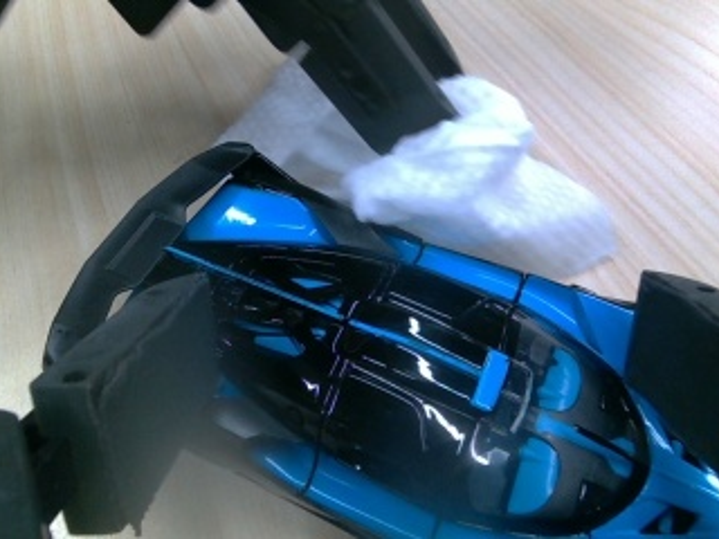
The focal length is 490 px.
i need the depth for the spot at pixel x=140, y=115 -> Its depth is about 18.4 cm.
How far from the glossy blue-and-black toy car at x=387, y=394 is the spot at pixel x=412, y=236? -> I'd say 4.3 cm.
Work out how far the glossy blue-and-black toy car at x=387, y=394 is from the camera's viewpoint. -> Its depth is about 8.7 cm.
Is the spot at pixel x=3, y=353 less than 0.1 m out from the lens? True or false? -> false
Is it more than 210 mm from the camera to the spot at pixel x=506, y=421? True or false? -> false
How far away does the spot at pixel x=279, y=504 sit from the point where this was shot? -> The depth is 11.0 cm.
